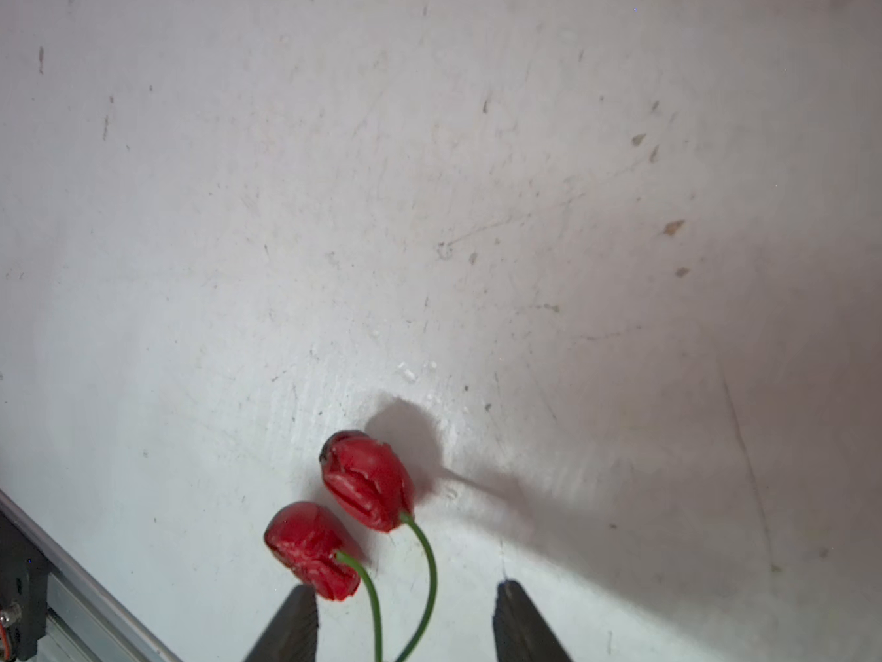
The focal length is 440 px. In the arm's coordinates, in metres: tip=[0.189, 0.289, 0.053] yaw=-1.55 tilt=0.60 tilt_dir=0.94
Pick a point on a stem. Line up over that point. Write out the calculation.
Stem: pixel (341, 555)
Spot straight below the gripper: (469, 521)
Gap right in the picture ~ -0.034 m
Gap up in the picture ~ -0.011 m
Picture right, in the arm's axes = (cos(yaw), sin(yaw)) = (cos(-1.55), sin(-1.55)) = (0.021, -1.000)
Picture up, in the arm's axes = (-sin(yaw), cos(yaw)) = (1.000, 0.021)
Move = gap right * picture right + gap up * picture up = -0.034 * (0.021, -1.000) + (-0.011) * (1.000, 0.021) = (-0.012, 0.034) m
Goal = tip + move = (0.189, 0.289) + (-0.012, 0.034) = (0.177, 0.323) m
Distance to move = sqrt((-0.012)**2 + 0.034**2) = 0.036 m
Lined up before the move (within 0.02 m)? 0.036 >= 0.02, so no
